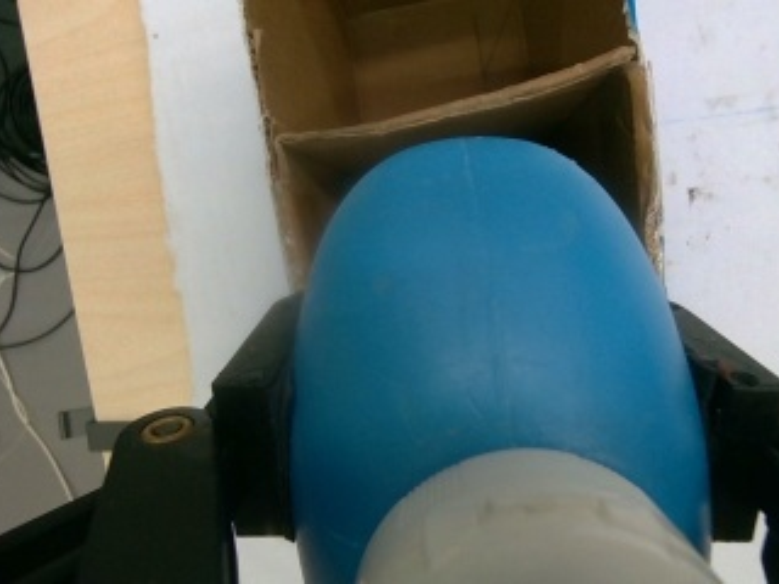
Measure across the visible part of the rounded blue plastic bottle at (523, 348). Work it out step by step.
Physical size ~ 5.8 cm
Opposite edges: (295, 370), (675, 335)
Apparent size = sqrt((675 - 295)**2 + (370 - 335)**2) = 382 px
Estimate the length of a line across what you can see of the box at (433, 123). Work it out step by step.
Physical size ~ 9.7 cm
Opposite edges: (270, 144), (647, 96)
Apparent size = sqrt((647 - 270)**2 + (144 - 96)**2) = 380 px
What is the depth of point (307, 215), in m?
0.156
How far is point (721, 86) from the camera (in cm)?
28.4
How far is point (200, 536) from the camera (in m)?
0.053
